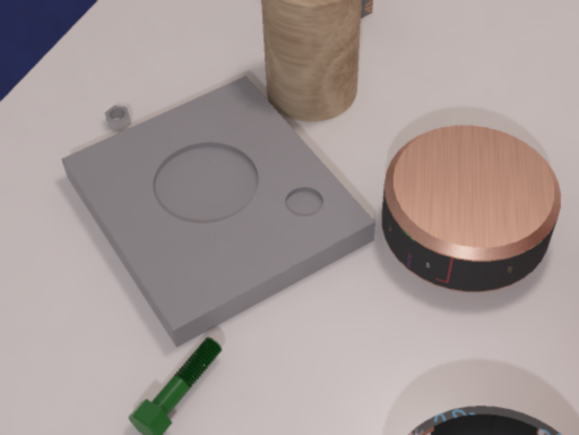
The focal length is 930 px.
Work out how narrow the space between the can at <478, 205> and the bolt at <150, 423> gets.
10cm.

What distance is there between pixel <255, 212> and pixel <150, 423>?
12cm.

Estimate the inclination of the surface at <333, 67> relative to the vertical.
0°.

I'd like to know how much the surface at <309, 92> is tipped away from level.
90°.

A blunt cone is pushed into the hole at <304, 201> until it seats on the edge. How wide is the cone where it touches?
2cm.

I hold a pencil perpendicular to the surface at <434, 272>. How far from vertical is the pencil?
90°.

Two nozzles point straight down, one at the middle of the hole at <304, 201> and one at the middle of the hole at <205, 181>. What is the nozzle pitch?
5cm.

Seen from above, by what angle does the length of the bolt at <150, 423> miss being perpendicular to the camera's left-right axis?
37°.

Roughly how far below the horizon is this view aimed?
52°.

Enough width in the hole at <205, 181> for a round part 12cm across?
No.

